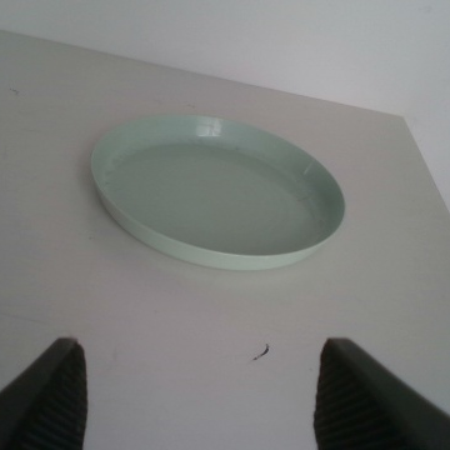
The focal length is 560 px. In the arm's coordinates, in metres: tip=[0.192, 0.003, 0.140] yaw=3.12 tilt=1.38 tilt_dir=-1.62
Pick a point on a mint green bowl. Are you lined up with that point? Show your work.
Mint green bowl: pixel (216, 190)
Going straight down, the gripper lands: below the picture
Gap right in the picture ≈ 0.040 m
Gap up in the picture ≈ 0.295 m
Picture right, in the arm's axes = (cos(yaw), sin(yaw)) = (cos(3.12), sin(3.12)) = (-1.000, 0.022)
Picture up, in the arm's axes = (-sin(yaw), cos(yaw)) = (-0.022, -1.000)
Move = gap right × picture right + gap up × picture up = 0.040 × (-1.000, 0.022) + 0.295 × (-0.022, -1.000) = (-0.046, -0.294) m
Target = tip + move = (0.192, 0.003) + (-0.046, -0.294) = (0.146, -0.291) m
Length of the move = √((-0.046)² + (-0.294)²) = 0.298 m
Lined up (within 0.02 m)? 0.298 ≥ 0.02, so no
